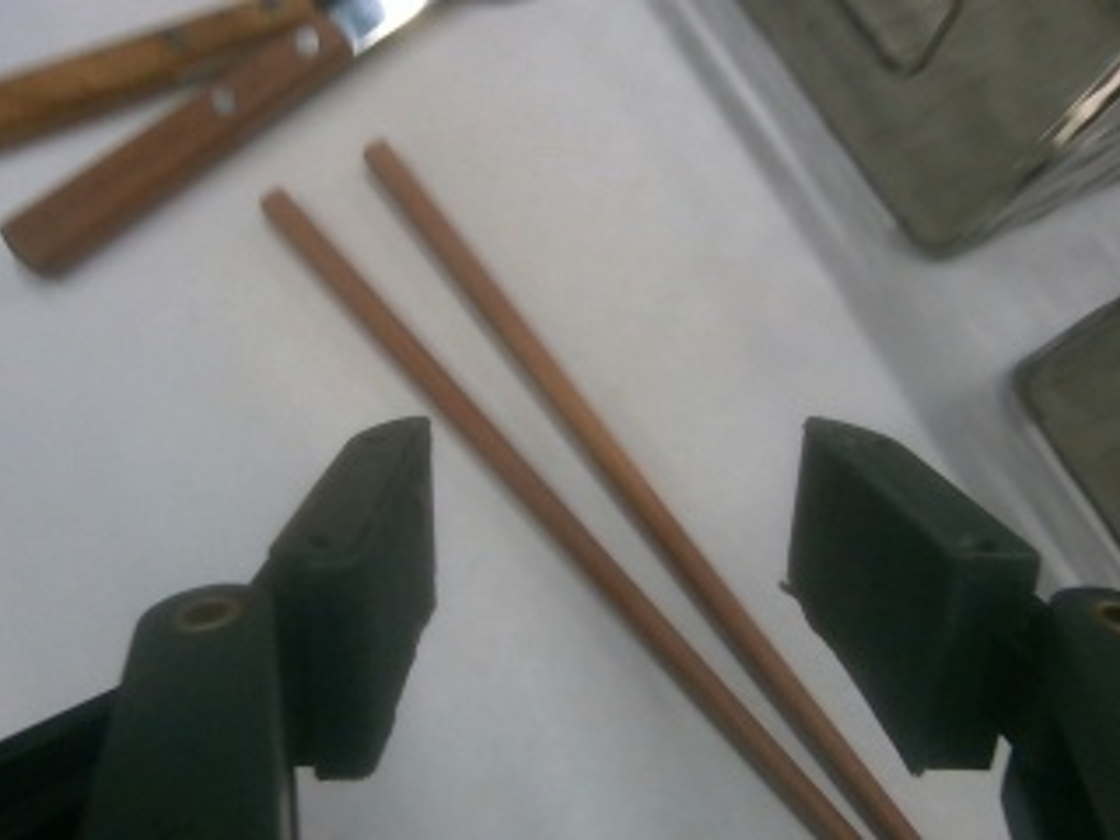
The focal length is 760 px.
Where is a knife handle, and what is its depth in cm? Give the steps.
Location: (68, 222)
Endpoints: (162, 119), (197, 172)
Size in pixels = √((197 - 162)² + (172 - 119)²) = 64 px
Real size ≈ 1.5 cm
Depth = focal length × real size / size in pixels = 760 × 1.5 / 64 = 17.8 cm
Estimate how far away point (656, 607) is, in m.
0.17
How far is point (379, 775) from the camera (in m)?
0.16
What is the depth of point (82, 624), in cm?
16.3
